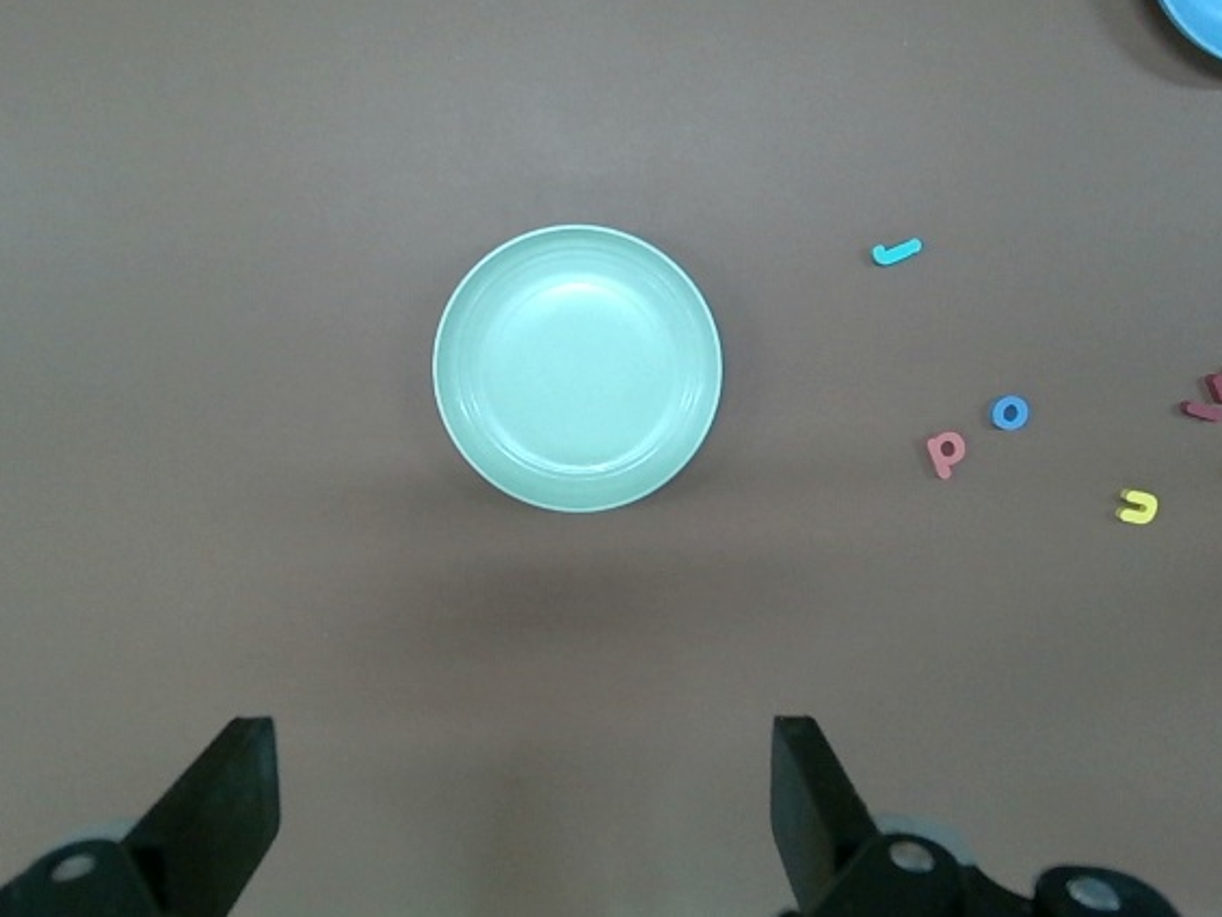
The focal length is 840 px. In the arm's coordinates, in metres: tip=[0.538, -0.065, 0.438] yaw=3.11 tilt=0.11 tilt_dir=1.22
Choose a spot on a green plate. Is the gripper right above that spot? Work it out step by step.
Green plate: at (576, 349)
Where the gripper would land: (585, 389)
Error right in the image ≈ -0.006 m
Error up in the image ≈ 0.029 m
Image right, in the arm's axes = (cos(yaw), sin(yaw)) = (cos(3.11), sin(3.11)) = (-1.000, 0.032)
Image up, in the arm's axes = (-sin(yaw), cos(yaw)) = (-0.032, -1.000)
Move = error right × image right + error up × image up = -0.006 × (-1.000, 0.032) + 0.029 × (-0.032, -1.000) = (0.005, -0.029) m
New position = tip + move = (0.538, -0.065) + (0.005, -0.029) = (0.543, -0.094) m
Length of the move = √(0.005² + (-0.029)²) = 0.029 m
Lined up (within 0.02 m)? 0.029 ≥ 0.02, so no
